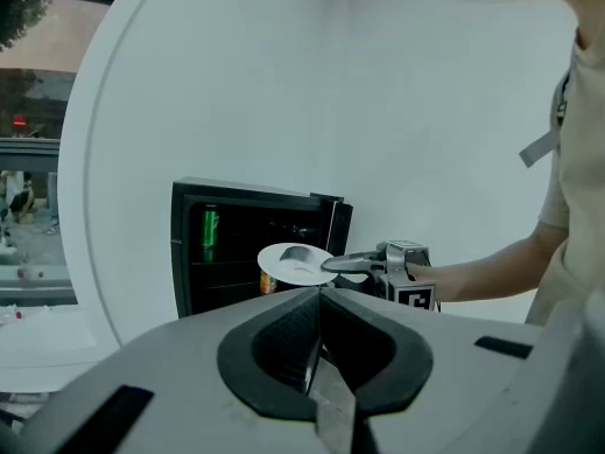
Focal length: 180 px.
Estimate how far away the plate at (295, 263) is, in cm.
32.2
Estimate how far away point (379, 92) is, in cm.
72.9
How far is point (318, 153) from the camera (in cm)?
90.8
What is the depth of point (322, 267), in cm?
30.3
